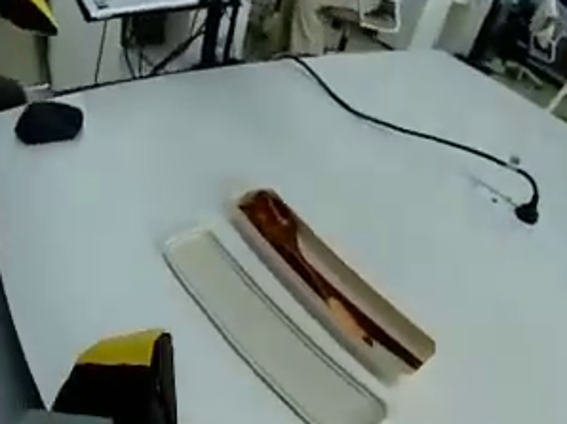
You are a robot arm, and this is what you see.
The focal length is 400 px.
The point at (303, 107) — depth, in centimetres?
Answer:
roughly 63.3 centimetres
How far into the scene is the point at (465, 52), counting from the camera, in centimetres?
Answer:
roughly 392.5 centimetres
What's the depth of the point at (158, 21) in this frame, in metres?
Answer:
roughly 2.290 metres
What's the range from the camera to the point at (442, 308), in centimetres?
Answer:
roughly 36.9 centimetres
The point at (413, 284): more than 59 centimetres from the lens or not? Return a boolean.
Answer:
false
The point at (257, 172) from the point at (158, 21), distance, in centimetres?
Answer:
roughly 226.7 centimetres
